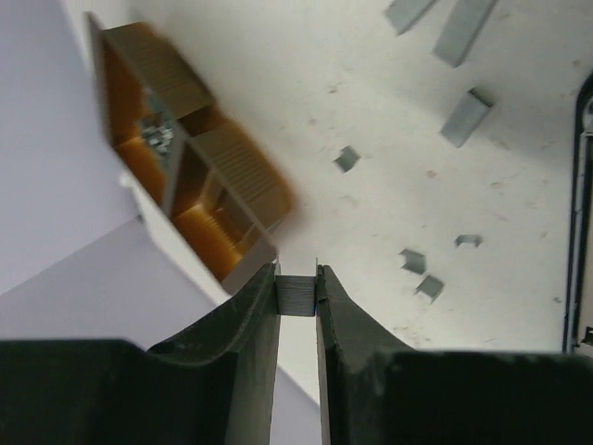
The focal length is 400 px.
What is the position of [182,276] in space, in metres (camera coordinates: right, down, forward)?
(-0.215, 0.104, 0.772)

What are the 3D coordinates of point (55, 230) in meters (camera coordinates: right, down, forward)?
(-0.431, 0.014, 0.730)

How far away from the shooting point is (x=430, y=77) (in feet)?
0.629

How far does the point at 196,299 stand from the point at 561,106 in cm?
68.0

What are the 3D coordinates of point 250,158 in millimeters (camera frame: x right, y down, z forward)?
(-37, -51, 326)

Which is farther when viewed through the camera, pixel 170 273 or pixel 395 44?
pixel 170 273

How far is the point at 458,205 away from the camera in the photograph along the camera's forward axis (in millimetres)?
220

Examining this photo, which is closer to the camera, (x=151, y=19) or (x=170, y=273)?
(x=151, y=19)

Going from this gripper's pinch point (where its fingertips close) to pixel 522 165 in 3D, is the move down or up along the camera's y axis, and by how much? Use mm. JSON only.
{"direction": "up", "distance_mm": 45}

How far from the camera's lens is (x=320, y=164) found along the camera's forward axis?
0.950ft

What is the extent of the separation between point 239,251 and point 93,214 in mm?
433

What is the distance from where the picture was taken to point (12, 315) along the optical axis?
0.692 meters

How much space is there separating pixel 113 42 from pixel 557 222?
32.9cm

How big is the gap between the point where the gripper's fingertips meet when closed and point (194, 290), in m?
0.643

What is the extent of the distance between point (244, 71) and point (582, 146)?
228 millimetres

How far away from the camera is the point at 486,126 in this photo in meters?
0.184

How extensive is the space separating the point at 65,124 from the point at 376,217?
1.860 ft

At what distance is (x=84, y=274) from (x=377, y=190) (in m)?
0.678

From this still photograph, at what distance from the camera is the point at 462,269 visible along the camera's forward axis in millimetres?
244

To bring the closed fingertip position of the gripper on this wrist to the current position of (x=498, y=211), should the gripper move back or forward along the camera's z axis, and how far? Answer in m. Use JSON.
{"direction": "forward", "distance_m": 0.054}

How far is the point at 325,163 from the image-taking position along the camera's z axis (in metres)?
0.285

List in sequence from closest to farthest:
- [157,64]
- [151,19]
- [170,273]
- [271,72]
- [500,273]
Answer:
[500,273] → [271,72] → [157,64] → [151,19] → [170,273]

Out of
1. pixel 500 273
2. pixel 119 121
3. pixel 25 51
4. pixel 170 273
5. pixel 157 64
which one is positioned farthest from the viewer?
pixel 170 273

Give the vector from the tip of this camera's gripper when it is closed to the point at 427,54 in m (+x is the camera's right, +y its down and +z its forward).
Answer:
(0.061, -0.098, 0.037)

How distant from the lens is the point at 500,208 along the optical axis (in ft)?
0.662

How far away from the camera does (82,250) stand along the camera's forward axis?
0.792 m
